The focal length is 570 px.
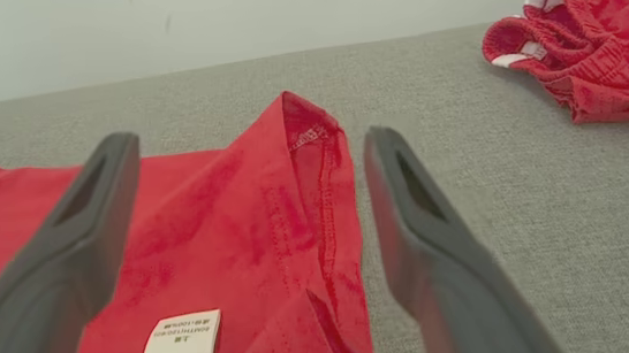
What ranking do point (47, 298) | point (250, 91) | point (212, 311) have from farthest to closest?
1. point (250, 91)
2. point (212, 311)
3. point (47, 298)

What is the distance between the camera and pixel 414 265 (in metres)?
0.084

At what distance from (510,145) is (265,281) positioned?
155 millimetres

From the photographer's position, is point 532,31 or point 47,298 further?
point 532,31

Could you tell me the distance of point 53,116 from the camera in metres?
0.407

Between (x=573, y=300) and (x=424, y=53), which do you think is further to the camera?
(x=424, y=53)

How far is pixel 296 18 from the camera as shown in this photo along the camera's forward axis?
0.633 meters

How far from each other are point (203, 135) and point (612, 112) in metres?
0.230

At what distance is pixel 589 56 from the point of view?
0.323 metres

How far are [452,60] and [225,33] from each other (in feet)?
1.014

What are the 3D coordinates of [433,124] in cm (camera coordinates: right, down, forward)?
(6.8, -3.1, 33.5)

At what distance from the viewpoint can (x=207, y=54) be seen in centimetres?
64.4

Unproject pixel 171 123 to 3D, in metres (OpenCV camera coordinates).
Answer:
(-0.097, -0.036, 0.373)

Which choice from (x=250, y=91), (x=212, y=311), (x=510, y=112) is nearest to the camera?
(x=212, y=311)

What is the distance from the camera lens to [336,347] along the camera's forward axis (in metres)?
0.193

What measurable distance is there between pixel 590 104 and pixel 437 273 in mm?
261

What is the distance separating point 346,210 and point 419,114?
10.6cm

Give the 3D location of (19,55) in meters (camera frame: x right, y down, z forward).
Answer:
(-0.341, -0.140, 0.620)

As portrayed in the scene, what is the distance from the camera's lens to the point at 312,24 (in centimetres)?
63.8

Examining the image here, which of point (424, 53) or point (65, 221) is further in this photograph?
point (424, 53)

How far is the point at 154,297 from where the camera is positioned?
0.237 meters

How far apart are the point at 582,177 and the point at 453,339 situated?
23.7cm

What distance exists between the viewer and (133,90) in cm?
43.8
